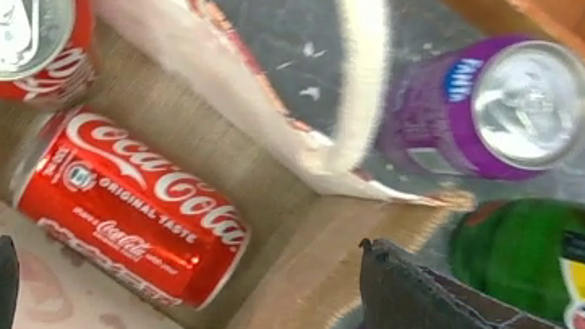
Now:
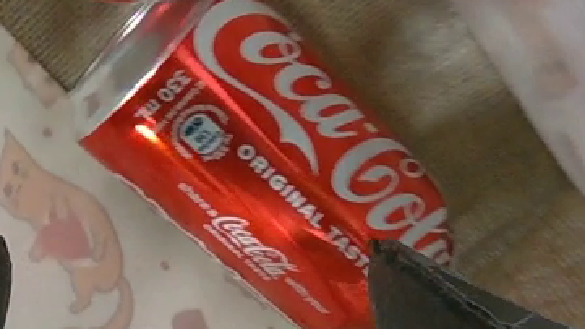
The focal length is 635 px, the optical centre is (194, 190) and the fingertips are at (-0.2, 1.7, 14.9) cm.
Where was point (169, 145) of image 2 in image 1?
[64, 186]
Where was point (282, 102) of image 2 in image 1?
[119, 156]
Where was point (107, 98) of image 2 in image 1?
[30, 173]
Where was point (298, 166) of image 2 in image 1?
[135, 186]
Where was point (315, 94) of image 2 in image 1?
[137, 152]
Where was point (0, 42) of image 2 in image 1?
out of view
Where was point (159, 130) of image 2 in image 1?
[57, 179]
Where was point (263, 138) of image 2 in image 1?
[112, 174]
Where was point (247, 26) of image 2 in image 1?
[97, 124]
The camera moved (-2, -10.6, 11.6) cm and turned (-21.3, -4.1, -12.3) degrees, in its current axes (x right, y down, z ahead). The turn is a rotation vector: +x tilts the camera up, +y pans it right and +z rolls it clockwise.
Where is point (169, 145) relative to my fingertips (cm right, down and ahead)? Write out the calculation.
Match in image 1: (64, 186)
Lens distortion: small
Corrected for the turn = (64, 186) rotated by (21.3, 4.1, 12.3) degrees = (133, -85)
Shift in y = -85 - 145 = -230 px
Pixels from centre = -85 - 190 = -275 px
Depth = (focal length * move down - pixels from centre * move ahead) / shift = (635 * (-10.6) - (-275) * 11.6) / (-230) = (-6731 - (-3190)) / (-230) = -3541 / (-230) = 15.4 cm
Right of the camera = (x - centre x) * depth / focal length = (169 - 194) * 15.4 / 635 = -0.6 cm
Down from the camera = (y - centre y) * depth / focal length = (145 - 190) * 15.4 / 635 = -1.1 cm
From the fingertips = (right, down, depth) - fingertips = (-0.6, -1.1, 15.4) - (-0.2, 1.7, 14.9) = (-0.4, -2.8, 0.5) cm
Would the fingertips close on that exact spot? no
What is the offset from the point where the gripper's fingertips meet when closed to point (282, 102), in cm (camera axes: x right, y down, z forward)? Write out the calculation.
Match in image 1: (119, 156)
Lens distortion: small
Corrected for the turn = (119, 156) rotated by (21.3, 4.1, 12.3) degrees = (197, -107)
Shift in y = -107 - 102 = -209 px
Pixels from centre = -107 - 190 = -297 px
Depth = (focal length * move down - pixels from centre * move ahead) / shift = (635 * (-10.6) - (-297) * 11.6) / (-209) = (-6731 - (-3445.2)) / (-209) = -3285.8 / (-209) = 15.7 cm
Right of the camera = (x - centre x) * depth / focal length = (282 - 194) * 15.7 / 635 = 2.2 cm
Down from the camera = (y - centre y) * depth / focal length = (102 - 190) * 15.7 / 635 = -2.2 cm
From the fingertips = (right, down, depth) - fingertips = (2.2, -2.2, 15.7) - (-0.2, 1.7, 14.9) = (2.4, -3.9, 0.8) cm
Would the fingertips close on that exact spot? no
